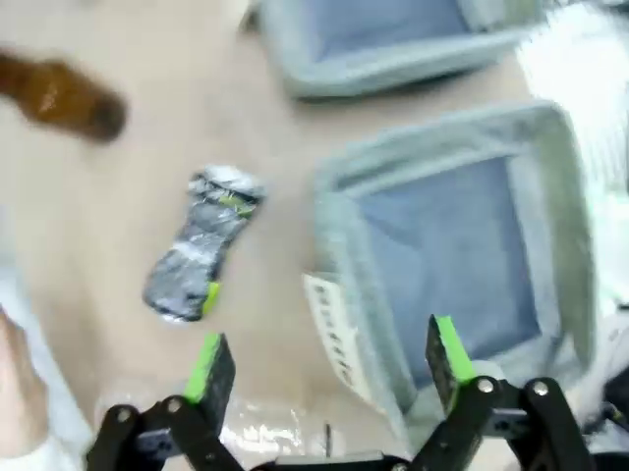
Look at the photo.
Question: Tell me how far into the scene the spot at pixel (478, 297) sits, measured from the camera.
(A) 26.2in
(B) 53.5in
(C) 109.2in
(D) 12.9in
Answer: D

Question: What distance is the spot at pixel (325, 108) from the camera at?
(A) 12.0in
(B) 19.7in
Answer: A

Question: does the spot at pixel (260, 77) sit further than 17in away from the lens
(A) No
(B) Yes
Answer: A

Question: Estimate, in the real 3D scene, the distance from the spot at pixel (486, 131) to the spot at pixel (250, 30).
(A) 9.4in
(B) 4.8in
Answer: A

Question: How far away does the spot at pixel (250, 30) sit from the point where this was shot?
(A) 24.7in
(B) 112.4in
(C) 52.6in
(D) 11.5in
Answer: D

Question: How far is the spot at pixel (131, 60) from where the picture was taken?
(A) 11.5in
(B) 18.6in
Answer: A

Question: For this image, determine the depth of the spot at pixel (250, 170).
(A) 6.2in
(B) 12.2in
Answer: B

